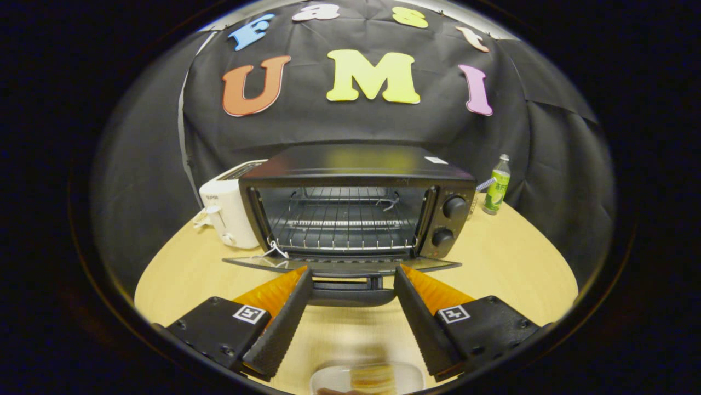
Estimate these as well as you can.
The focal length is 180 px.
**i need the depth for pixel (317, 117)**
55.0 cm.

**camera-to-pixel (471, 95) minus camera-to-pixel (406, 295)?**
39.3 cm.

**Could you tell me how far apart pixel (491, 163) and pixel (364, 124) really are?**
63.1 cm.

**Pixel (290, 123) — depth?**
54.7 cm.

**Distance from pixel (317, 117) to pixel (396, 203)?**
43.3 cm.

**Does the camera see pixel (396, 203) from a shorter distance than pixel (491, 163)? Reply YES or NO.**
YES.

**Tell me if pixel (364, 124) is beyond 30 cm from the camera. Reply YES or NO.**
YES.

